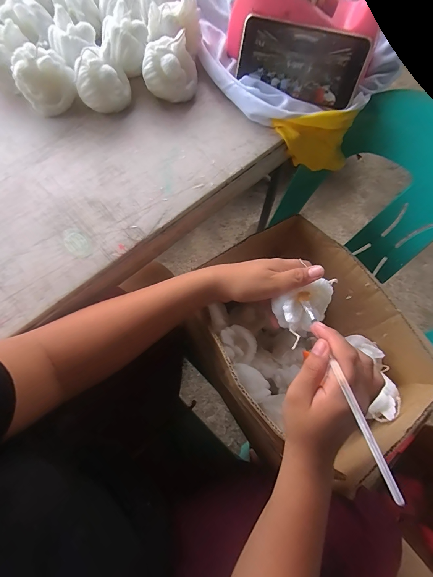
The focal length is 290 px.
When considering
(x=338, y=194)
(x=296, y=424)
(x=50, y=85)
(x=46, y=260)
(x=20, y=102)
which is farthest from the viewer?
(x=338, y=194)

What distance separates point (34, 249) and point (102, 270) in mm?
78

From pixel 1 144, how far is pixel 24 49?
0.111 metres

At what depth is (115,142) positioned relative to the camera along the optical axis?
372 millimetres

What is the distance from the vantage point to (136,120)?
0.383 metres

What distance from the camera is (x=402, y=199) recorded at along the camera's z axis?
463 millimetres

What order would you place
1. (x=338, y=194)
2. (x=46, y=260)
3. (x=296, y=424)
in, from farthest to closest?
(x=338, y=194) > (x=46, y=260) > (x=296, y=424)

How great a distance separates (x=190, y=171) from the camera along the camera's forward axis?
14.22 inches

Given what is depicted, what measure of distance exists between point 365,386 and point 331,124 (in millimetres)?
328

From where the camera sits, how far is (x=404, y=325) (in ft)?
1.278

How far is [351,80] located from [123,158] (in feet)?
0.990

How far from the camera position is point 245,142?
0.382 m

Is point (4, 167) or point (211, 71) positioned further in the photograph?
point (211, 71)

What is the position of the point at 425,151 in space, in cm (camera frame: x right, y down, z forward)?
(29.7, -19.4, 41.2)

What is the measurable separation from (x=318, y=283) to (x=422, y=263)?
1.057 meters

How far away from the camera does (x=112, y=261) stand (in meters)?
0.322

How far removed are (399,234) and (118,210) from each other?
1.514 ft

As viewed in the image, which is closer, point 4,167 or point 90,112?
point 4,167

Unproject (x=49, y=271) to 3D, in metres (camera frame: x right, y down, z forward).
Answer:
(-0.179, -0.018, 0.312)

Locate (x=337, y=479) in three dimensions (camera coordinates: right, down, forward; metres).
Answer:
(0.129, 0.204, 0.310)

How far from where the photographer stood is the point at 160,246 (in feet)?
1.170

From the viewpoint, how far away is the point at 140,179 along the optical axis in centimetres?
35.5

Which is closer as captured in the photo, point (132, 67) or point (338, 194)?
point (132, 67)
